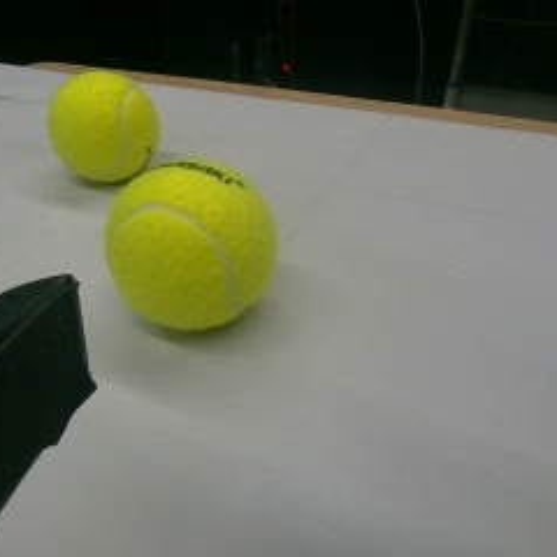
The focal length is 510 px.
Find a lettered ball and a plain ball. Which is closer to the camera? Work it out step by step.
Lettered ball: at (193, 244), depth ~ 17.1 cm
Plain ball: at (105, 126), depth ~ 28.5 cm
Compare the depths: 17.1 < 28.5
Answer: lettered ball
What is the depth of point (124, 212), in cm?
17.9
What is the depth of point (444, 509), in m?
0.15
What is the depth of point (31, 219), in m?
0.29
